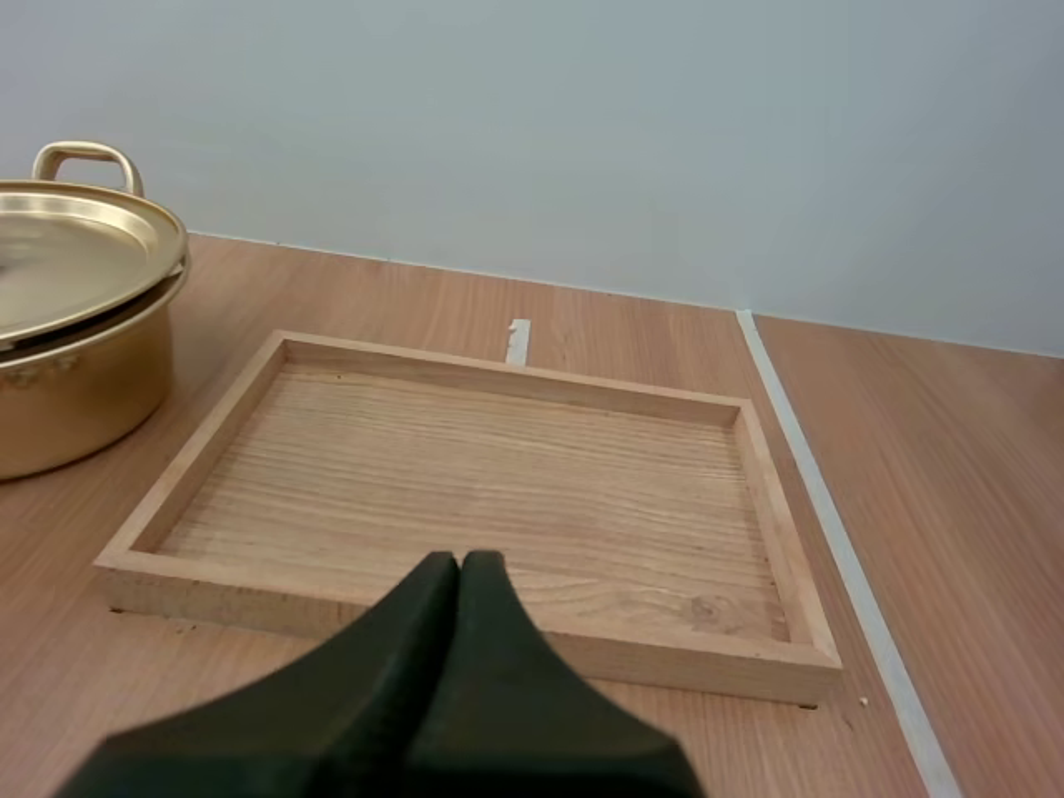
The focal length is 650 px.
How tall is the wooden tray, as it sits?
As it sits, the wooden tray is 0.025 meters tall.

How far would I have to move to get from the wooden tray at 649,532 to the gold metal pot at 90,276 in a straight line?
The real-world distance between the wooden tray at 649,532 and the gold metal pot at 90,276 is approximately 0.262 meters.

